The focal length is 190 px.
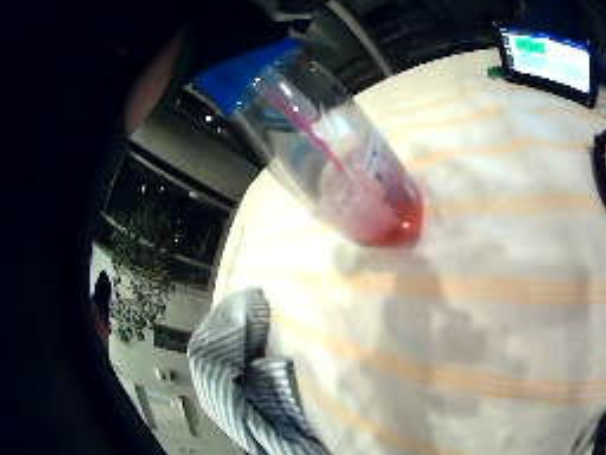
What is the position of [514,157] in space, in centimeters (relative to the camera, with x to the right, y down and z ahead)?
(16.2, -6.9, 8.4)

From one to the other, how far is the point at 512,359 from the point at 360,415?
0.135 m

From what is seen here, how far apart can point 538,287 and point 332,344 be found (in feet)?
0.602

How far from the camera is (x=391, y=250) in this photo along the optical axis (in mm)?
154

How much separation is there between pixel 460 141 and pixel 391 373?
225 mm

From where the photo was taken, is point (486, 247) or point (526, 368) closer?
point (526, 368)

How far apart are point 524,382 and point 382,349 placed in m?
0.110

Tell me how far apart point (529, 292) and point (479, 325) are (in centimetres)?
4.1

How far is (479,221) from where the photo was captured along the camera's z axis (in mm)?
98

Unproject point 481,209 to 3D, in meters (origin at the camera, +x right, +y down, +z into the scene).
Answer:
(0.127, -0.018, 0.099)

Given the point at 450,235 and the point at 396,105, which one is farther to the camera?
the point at 396,105

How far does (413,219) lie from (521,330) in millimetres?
111

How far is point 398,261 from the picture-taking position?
144 millimetres

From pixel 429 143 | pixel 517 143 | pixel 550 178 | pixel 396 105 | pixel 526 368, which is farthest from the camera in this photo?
pixel 396 105

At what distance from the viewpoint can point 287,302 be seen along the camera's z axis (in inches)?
10.36

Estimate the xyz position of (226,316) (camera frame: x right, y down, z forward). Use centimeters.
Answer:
(-13.6, 13.1, 28.7)

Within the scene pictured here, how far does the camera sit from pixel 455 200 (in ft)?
0.395

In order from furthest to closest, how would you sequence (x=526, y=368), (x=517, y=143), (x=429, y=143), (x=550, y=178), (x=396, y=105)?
(x=396, y=105)
(x=429, y=143)
(x=517, y=143)
(x=550, y=178)
(x=526, y=368)

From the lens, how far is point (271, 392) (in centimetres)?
19.6

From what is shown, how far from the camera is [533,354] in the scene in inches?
1.30

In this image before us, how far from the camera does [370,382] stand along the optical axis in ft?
0.392

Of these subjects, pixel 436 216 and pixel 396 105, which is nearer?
pixel 436 216

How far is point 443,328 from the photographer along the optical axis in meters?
0.092
